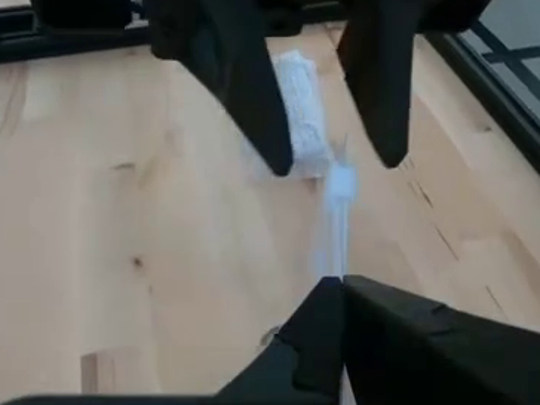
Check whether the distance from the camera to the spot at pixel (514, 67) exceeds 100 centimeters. Yes.
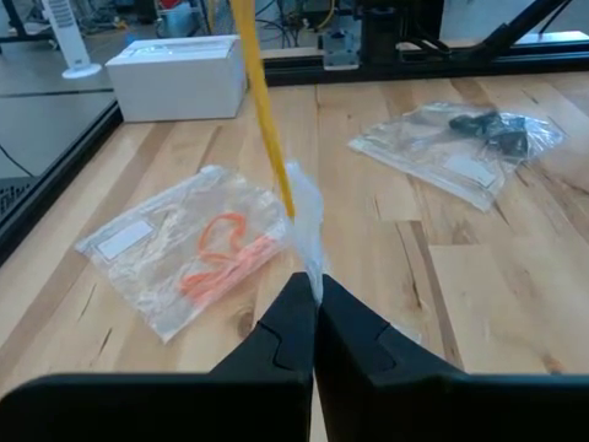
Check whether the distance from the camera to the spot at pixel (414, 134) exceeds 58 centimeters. No.
